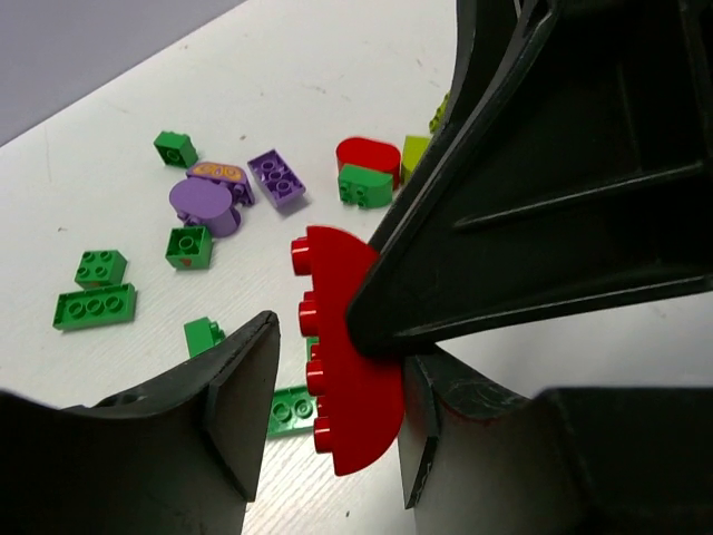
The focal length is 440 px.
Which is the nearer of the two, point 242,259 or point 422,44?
point 242,259

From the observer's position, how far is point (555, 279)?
100mm

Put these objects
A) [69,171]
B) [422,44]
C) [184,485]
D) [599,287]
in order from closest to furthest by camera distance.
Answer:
[184,485] → [599,287] → [69,171] → [422,44]

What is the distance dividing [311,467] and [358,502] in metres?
0.040

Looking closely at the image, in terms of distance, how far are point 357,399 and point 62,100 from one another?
595mm

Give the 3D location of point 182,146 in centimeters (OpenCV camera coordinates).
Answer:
(-16.8, -12.7, 44.1)

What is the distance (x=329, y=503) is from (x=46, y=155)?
18.87 inches

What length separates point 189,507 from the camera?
7.4 cm

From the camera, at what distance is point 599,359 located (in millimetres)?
333

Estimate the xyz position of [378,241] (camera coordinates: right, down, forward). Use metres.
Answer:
(0.009, -0.009, 0.134)

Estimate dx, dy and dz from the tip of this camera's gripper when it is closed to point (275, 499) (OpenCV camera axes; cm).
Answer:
(-4.5, 14.0, 15.0)

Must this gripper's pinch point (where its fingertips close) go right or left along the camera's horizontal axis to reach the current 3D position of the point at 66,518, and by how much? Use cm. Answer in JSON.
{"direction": "left", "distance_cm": 2.5}

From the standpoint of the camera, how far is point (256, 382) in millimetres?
121

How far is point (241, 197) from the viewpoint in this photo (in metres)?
0.423

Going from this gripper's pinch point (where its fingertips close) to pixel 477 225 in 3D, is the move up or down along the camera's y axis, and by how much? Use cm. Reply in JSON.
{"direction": "up", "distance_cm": 2.7}

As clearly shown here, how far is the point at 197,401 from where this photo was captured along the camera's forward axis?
0.250 feet

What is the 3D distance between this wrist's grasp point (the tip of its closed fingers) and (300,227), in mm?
276

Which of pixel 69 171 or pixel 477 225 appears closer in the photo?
pixel 477 225

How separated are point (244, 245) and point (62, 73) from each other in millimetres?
335

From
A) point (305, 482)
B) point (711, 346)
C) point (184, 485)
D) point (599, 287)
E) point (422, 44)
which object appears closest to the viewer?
point (184, 485)

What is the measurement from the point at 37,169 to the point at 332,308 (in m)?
0.520

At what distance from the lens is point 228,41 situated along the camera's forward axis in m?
0.581

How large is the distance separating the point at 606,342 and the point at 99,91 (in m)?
0.619

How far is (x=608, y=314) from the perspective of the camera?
1.151 feet

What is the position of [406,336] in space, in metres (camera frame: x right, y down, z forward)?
(0.013, 0.015, 0.100)

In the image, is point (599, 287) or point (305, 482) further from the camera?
point (305, 482)

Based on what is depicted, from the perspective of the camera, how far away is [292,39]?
57.4 cm
